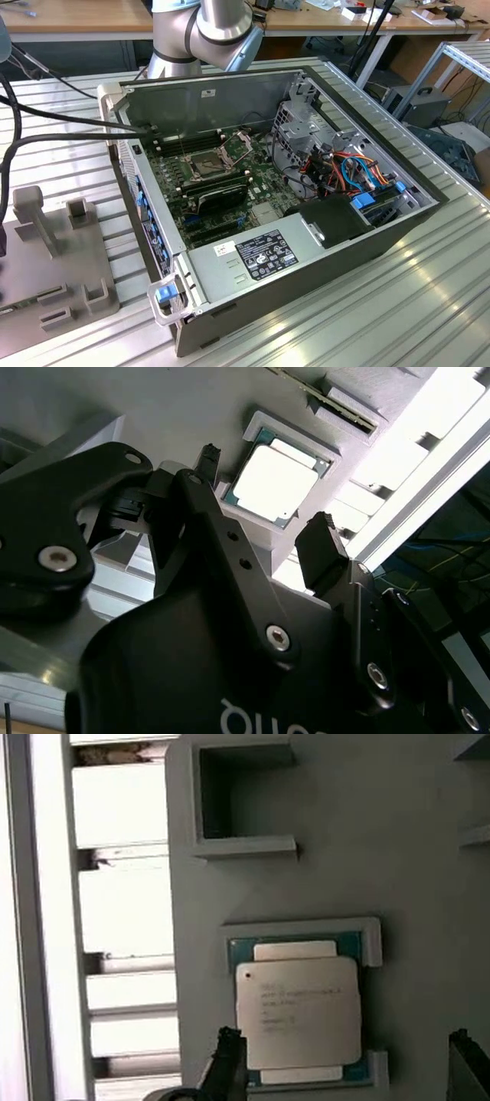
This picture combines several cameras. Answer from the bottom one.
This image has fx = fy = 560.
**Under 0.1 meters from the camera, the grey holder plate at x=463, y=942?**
no

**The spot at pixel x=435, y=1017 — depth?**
0.207 meters

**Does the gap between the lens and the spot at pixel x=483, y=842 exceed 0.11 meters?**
yes

